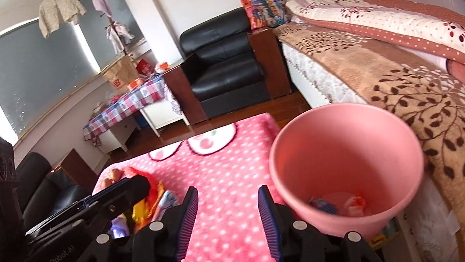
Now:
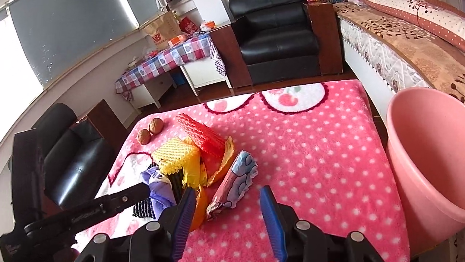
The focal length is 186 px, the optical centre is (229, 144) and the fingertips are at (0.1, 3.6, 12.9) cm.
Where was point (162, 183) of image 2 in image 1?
[118, 218]
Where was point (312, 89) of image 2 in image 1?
[225, 130]
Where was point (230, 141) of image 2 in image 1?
[160, 184]
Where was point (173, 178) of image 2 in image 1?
[127, 214]
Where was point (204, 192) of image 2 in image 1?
[145, 222]
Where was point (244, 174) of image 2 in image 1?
[168, 206]
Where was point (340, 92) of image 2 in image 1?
[247, 129]
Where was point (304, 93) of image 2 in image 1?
[219, 135]
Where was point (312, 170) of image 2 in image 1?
[216, 198]
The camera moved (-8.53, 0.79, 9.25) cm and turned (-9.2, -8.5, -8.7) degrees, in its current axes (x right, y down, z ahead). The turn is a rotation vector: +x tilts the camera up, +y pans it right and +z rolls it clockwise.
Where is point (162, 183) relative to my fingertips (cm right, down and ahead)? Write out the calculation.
In image 1: (118, 218)
Lens distortion: too large to triangulate
Estimated depth ≈ 22.6 cm
Right of the camera ≈ -8.7 cm
Down from the camera ≈ 5.1 cm
From the fingertips = (right, down, depth) − fingertips = (-8.7, 5.1, 22.6) − (0.1, 3.6, 12.9) = (-8.8, 1.5, 9.7) cm
Between the fingers? no
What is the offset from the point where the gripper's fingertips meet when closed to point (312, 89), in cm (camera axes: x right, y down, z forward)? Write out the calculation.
In image 1: (225, 130)
Lens distortion: too large to triangulate
Estimated depth ≈ 29.0 cm
Right of the camera ≈ 14.4 cm
Down from the camera ≈ -9.5 cm
From the fingertips = (right, down, depth) − fingertips = (14.4, -9.5, 29.0) − (0.1, 3.6, 12.9) = (14.3, -13.1, 16.1) cm
Between the fingers? no
